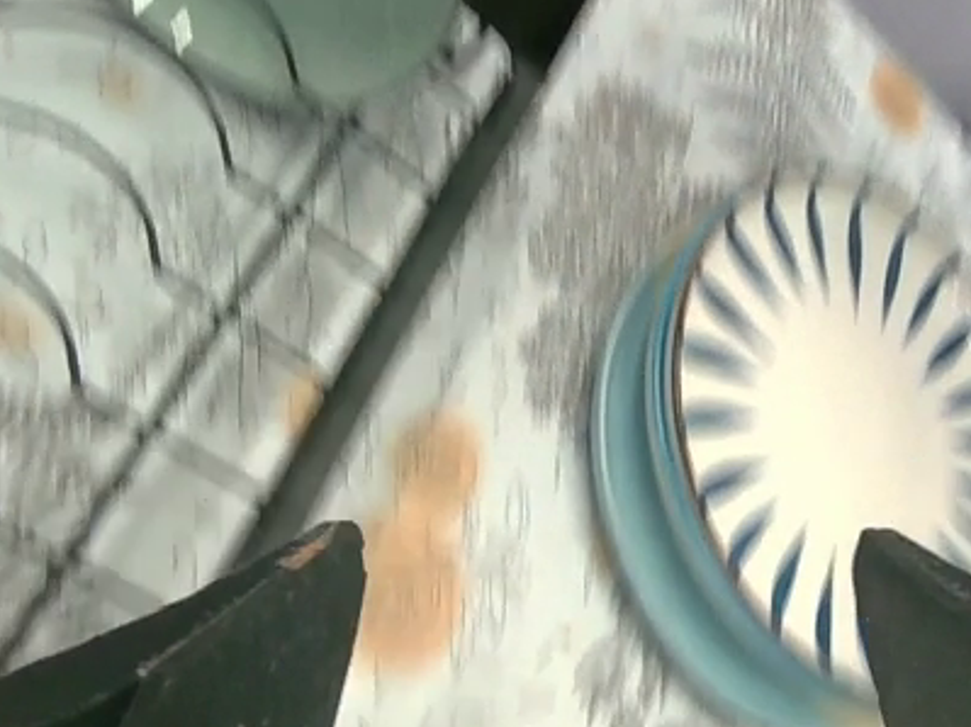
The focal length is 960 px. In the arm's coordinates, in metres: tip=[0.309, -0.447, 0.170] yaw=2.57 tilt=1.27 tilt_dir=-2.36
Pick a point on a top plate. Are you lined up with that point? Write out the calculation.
Top plate: pixel (848, 397)
Going straight down, the gripper lands at: (318, 632)
Offset right in the image ~ 0.188 m
Offset up in the image ~ 0.101 m
Image right, in the arm's axes = (cos(yaw), sin(yaw)) = (cos(2.57), sin(2.57)) = (-0.841, 0.541)
Image up, in the arm's axes = (-sin(yaw), cos(yaw)) = (-0.541, -0.841)
Move = offset right * image right + offset up * image up = 0.188 * (-0.841, 0.541) + 0.101 * (-0.541, -0.841) = (-0.213, 0.017) m
Target = tip + move = (0.309, -0.447) + (-0.213, 0.017) = (0.096, -0.430) m
Length of the move = sqrt((-0.213)**2 + 0.017**2) = 0.214 m
Lined up (within 0.02 m)? 0.214 >= 0.02, so no
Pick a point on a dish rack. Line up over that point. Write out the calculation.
Dish rack: pixel (139, 288)
Going straight down, the gripper lands at: (318, 632)
Offset right in the image ~ -0.059 m
Offset up in the image ~ 0.087 m
Image right, in the arm's axes = (cos(yaw), sin(yaw)) = (cos(2.57), sin(2.57)) = (-0.841, 0.541)
Image up, in the arm's axes = (-sin(yaw), cos(yaw)) = (-0.541, -0.841)
Move = offset right * image right + offset up * image up = -0.059 * (-0.841, 0.541) + 0.087 * (-0.541, -0.841) = (0.003, -0.105) m
Target = tip + move = (0.309, -0.447) + (0.003, -0.105) = (0.312, -0.552) m
Length of the move = sqrt(0.003**2 + (-0.105)**2) = 0.105 m
Lined up to begin with (within 0.02 m)? 0.105 >= 0.02, so no
